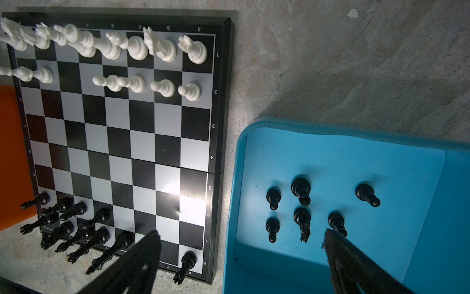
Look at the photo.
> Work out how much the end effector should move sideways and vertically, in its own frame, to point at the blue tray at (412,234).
right 173 millimetres, down 63 millimetres
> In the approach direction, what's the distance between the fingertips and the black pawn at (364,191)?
approx. 61 millimetres
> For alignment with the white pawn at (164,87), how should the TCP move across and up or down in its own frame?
left 73 millimetres, up 62 millimetres
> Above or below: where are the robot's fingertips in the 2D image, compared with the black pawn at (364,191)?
below
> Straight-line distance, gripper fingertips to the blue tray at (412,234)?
approx. 190 millimetres
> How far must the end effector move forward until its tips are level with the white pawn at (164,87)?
approx. 108 millimetres
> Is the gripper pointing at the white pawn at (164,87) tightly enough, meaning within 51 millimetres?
no
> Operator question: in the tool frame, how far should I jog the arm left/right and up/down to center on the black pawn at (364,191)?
right 121 millimetres, down 22 millimetres
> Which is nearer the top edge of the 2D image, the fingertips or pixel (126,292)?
the fingertips
